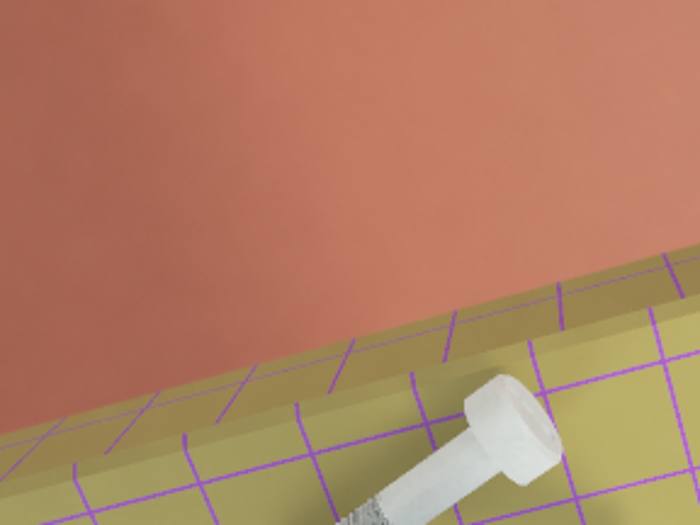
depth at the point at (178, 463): 16.8 centimetres
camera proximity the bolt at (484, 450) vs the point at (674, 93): the bolt at (484, 450)
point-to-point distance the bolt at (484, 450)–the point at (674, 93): 67.6 centimetres
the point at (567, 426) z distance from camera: 15.6 centimetres
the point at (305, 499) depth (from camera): 16.7 centimetres
